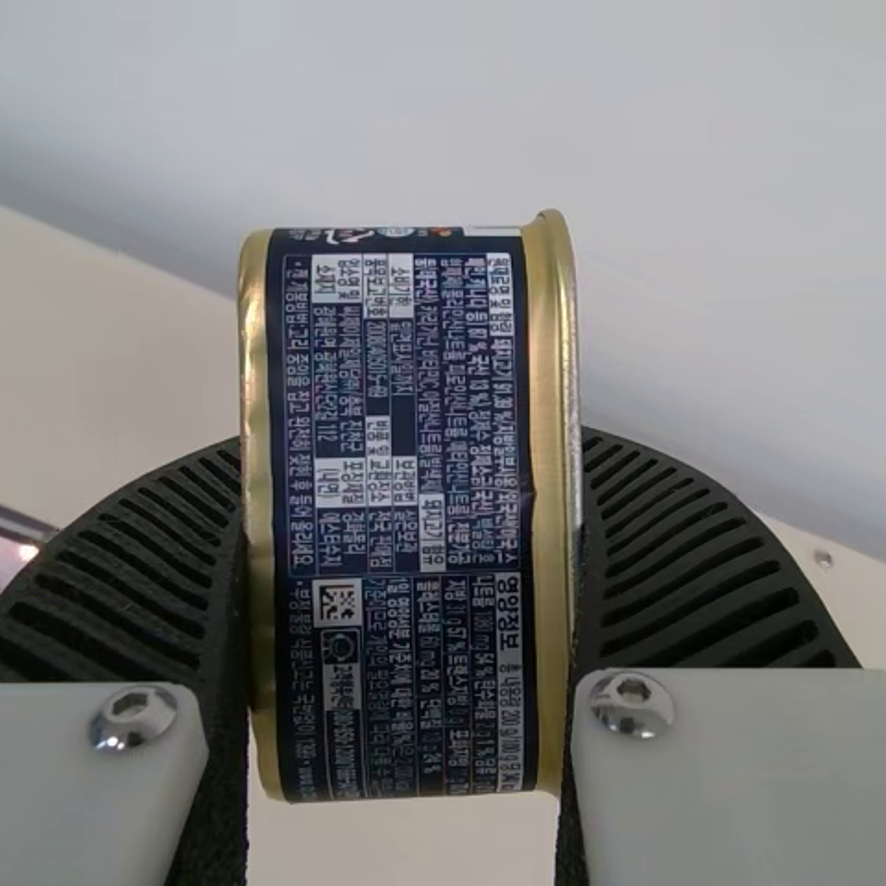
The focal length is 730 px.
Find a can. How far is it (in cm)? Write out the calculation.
Position in the image: (412, 497)
Edge pixels: (403, 227), (422, 795)
Span in the image = √((422 - 403)² + (795 - 227)²) = 568 px
Actual span ≈ 7.5 cm
Distance = focal length · actual span / span in the image = 730 · 7.5 / 568 = 9.6 cm
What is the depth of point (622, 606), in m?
0.08
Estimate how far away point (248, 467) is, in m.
0.09
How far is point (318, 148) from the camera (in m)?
0.47
